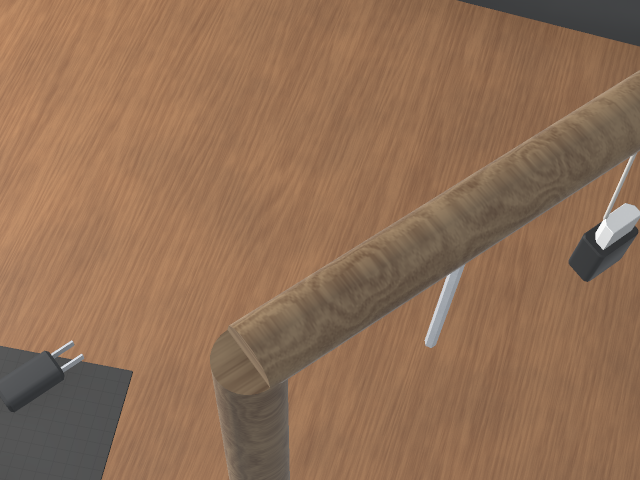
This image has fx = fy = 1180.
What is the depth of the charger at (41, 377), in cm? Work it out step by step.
Physical span ≈ 2.3 cm
Edges: (30, 360), (49, 388)
Span in pixels = √((49 - 30)² + (388 - 360)²) = 34 px
Distance = focal length × physical span / span in pixels = 1180 × 2.3 / 34 = 79.8 cm
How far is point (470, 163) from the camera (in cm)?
91.7
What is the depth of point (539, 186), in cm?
38.4
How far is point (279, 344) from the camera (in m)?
0.35
